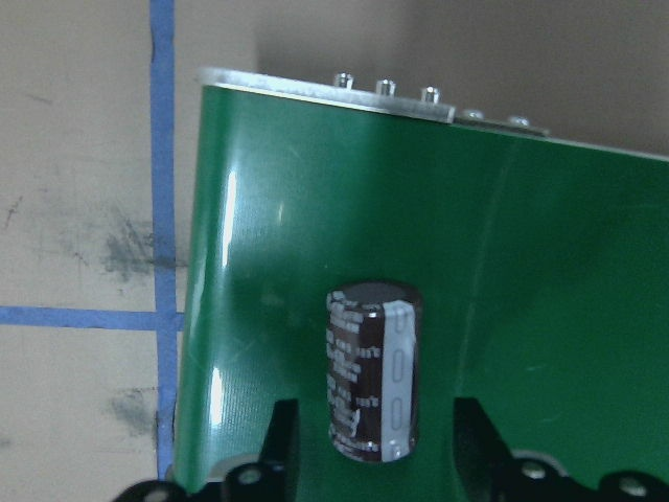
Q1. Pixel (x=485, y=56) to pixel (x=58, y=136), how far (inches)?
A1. 7.7

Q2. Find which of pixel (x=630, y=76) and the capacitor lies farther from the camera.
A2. pixel (x=630, y=76)

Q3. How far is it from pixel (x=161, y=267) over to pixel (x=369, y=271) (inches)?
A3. 4.6

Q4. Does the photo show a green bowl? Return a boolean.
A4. false

